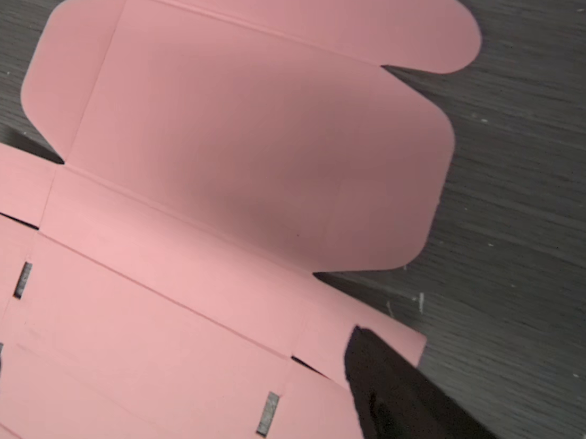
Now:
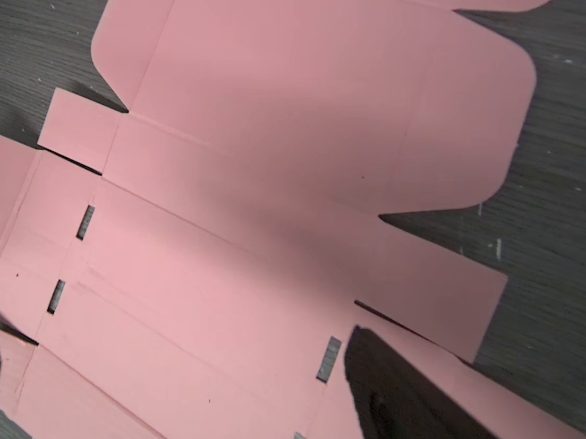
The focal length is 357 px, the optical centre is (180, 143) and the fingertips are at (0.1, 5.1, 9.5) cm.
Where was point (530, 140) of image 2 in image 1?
[449, 197]
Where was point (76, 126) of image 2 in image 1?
[8, 179]
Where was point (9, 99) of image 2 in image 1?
out of view
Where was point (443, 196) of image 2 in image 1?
[373, 256]
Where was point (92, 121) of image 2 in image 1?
[25, 173]
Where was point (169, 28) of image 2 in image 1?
[105, 74]
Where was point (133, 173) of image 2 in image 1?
[71, 228]
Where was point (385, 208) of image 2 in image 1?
[319, 266]
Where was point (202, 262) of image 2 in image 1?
[143, 321]
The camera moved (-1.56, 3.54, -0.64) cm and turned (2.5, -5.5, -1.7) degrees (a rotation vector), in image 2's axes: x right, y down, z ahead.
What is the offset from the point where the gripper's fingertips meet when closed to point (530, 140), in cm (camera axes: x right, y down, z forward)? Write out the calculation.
Same point in image 1: (449, 197)
Lens distortion: small
Corrected for the turn = (449, 197) rotated by (-2.5, 5.5, 1.7) degrees = (508, 228)
Shift in y = 228 - 140 = 88 px
Pixels from centre = 228 - 143 = 85 px
Depth = (focal length * move down - pixels from centre * move ahead) / shift = (357 * 3.54 - 85 * (-0.64)) / 88 = (1263.78 - (-54.4)) / 88 = 1318.18 / 88 = 15.0 cm
Right of the camera = (x - centre x) * depth / focal length = (530 - 180) * 15.0 / 357 = 14.7 cm
Down from the camera = (y - centre y) * depth / focal length = (140 - 143) * 15.0 / 357 = -0.1 cm
Offset = (right, down, depth) - fingertips = (14.7, -0.1, 15.0) - (0.1, 5.1, 9.5) = (14.6, -5.2, 5.5) cm
If I closed now, would that point be between the fingertips? no
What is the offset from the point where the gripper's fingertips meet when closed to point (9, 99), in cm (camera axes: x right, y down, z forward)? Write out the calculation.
Same point in image 1: out of view, so can't triangulate
Depth by eye ~ 25.1 cm
Right of the camera ~ -11.9 cm
Down from the camera ~ -2.9 cm
Offset = (right, down, depth) - fingertips = (-11.9, -2.9, 25.1) - (0.1, 5.1, 9.5) = (-12.0, -8.0, 15.6) cm
If I closed now, would that point be between the fingertips? no
